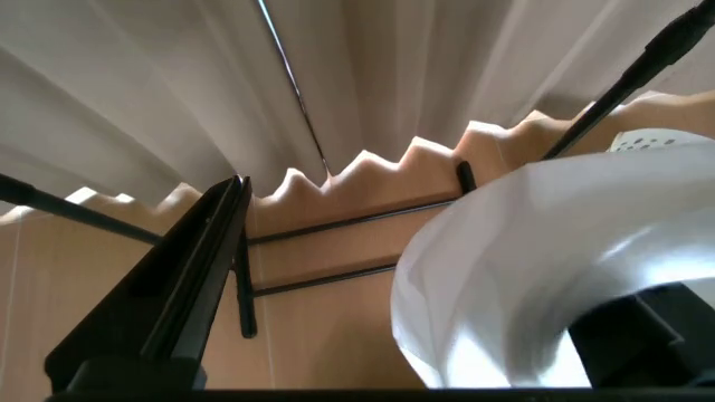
**Tell me how far into the scene the spot at pixel (543, 22) sits, measured from the camera. Give it in mm. Roughly is fine. Answer in JSON.**
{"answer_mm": 670}

**What's the depth to the spot at pixel (245, 305) in mm? Roughly is fine. Answer in JSON.**
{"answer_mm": 1096}

**How far into the scene is the spot at pixel (72, 279), counting from the camera in mm? Roughly is fine. Answer in JSON.**
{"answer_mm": 1184}

**What's the depth of the spot at pixel (375, 218) in this frame in mm? Roughly is fine. Answer in JSON.**
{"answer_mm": 1172}

